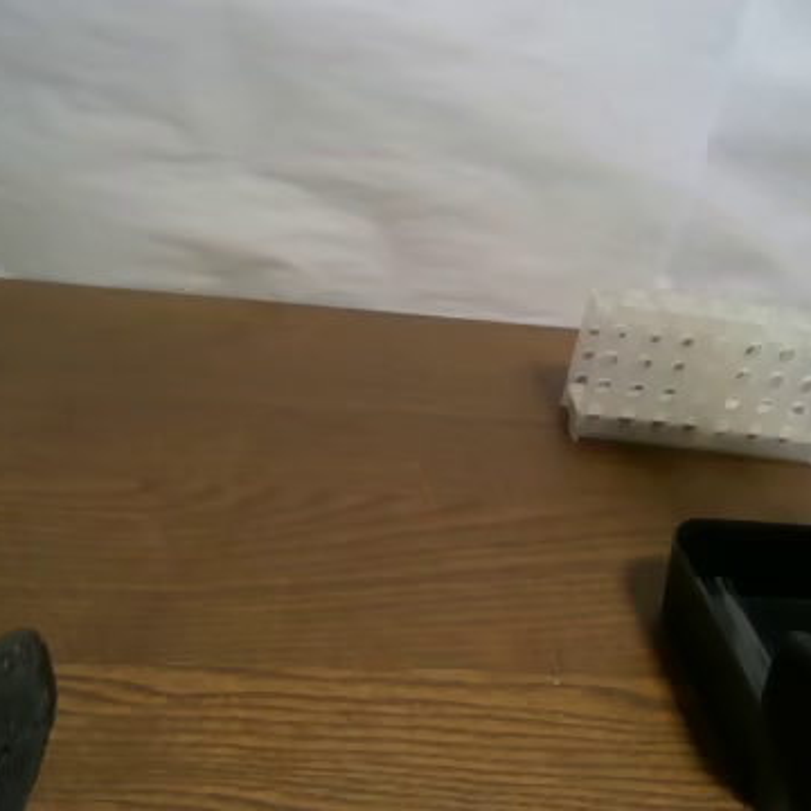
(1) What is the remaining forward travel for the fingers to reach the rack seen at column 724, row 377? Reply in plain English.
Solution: The approach-axis offset between the TCP and the rack seen at column 724, row 377 is 37.0 cm.
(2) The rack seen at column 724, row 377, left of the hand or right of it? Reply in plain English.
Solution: The rack seen at column 724, row 377 lies to the gripper's right.
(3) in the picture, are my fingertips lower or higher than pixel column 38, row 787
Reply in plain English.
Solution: In the picture, the fingertips appear higher than pixel column 38, row 787.
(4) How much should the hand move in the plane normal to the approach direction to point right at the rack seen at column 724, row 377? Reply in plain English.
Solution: To line the gripper up with the rack seen at column 724, row 377 in its own frame, it should move 19.9 cm to the right and 11.9 cm down.
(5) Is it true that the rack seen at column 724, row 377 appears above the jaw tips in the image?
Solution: Yes.
